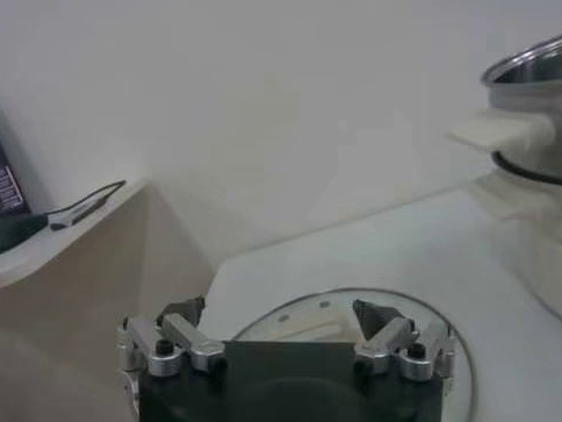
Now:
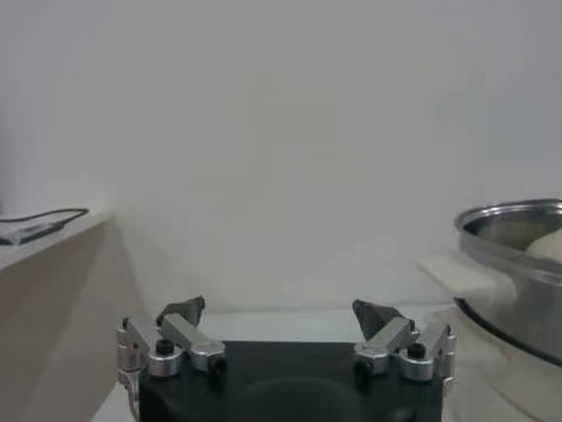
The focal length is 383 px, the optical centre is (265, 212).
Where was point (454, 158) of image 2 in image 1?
[478, 17]
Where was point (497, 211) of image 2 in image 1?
[531, 55]
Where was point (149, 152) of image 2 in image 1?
[163, 110]
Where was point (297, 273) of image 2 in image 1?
[339, 187]
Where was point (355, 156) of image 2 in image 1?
[368, 49]
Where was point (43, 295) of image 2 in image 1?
[115, 269]
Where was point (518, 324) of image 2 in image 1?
out of view
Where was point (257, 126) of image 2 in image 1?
[258, 50]
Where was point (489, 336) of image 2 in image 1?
[536, 184]
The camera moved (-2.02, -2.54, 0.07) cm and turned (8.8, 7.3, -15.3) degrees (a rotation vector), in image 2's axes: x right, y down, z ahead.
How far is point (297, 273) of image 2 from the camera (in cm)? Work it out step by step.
Match in image 1: (339, 187)
Lens distortion: small
With the camera's turn undone = (339, 187) rotated by (-8.8, -7.3, 15.3) degrees = (286, 259)
Shift in y = 259 - 273 = -14 px
Pixels from centre = 259 - 212 = 47 px
Depth = (focal length * move down - pixels from centre * move ahead) / shift = (383 * (-2.54) - 47 * 0.07) / (-14) = (-972.82 - 3.29) / (-14) = -976.11 / (-14) = 69.7 cm
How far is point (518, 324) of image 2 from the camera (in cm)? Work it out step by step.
Match in image 1: out of view, so can't triangulate
Estimated depth ~ 28.0 cm
